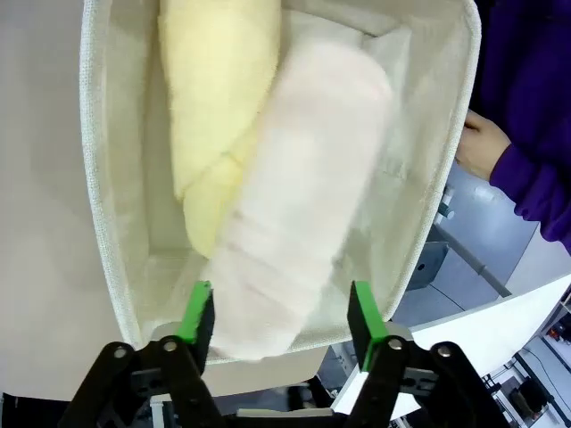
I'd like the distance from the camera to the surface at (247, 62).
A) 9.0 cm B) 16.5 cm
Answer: B)
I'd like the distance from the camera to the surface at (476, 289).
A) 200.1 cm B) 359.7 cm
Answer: A)
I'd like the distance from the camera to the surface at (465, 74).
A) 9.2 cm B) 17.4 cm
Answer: B)
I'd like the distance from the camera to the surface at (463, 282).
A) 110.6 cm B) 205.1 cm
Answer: B)
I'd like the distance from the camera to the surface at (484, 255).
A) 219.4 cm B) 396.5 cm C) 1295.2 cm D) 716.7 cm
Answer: A)
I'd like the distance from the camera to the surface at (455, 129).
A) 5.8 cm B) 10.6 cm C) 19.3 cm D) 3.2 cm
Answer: C)
